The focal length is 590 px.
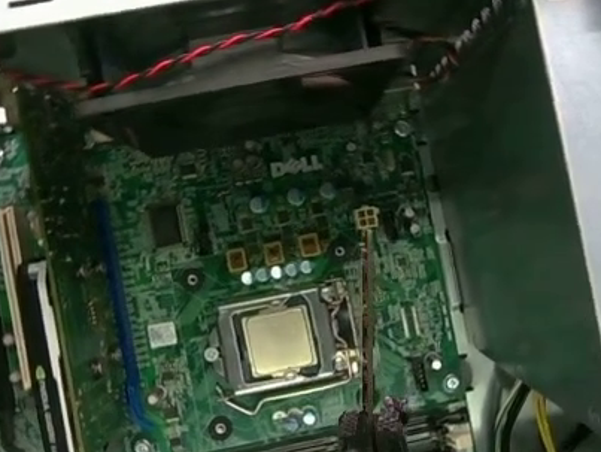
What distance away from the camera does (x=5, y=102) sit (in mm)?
237

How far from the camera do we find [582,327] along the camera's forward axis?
0.557 feet

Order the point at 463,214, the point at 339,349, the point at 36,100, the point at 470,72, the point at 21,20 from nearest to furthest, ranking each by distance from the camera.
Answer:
the point at 21,20 < the point at 470,72 < the point at 36,100 < the point at 463,214 < the point at 339,349

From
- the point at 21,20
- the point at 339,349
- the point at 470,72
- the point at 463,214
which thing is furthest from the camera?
the point at 339,349

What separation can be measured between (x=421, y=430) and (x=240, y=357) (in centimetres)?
9.7

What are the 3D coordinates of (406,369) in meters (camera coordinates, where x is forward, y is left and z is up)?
(0.301, -0.054, -0.073)

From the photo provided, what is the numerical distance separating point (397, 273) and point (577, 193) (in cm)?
14.8

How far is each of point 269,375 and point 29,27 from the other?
20.0 cm

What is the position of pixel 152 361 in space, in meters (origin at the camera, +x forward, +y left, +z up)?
(0.301, 0.073, -0.067)

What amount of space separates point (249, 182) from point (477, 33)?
13.9cm

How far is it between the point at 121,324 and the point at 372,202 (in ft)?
0.447

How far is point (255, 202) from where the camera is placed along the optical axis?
0.293m

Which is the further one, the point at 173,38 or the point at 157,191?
the point at 157,191

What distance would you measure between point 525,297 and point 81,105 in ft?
0.528

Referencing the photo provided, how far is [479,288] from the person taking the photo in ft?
0.884

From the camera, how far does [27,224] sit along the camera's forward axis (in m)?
0.292

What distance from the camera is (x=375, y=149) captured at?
30.1 cm

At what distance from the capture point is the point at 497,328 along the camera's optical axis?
0.837ft

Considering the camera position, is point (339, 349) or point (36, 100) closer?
point (36, 100)

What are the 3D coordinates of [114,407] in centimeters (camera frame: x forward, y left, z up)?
(26.5, 8.1, -7.9)

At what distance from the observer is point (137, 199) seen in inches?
11.83

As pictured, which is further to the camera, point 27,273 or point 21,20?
point 27,273

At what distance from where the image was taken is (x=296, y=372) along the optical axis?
0.295m
